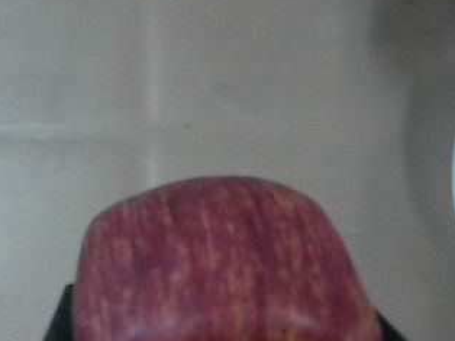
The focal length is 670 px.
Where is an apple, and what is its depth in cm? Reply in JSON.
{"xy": [220, 309], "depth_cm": 10.8}
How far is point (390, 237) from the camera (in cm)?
33.5
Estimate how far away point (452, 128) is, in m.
0.324
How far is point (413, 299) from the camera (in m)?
0.342
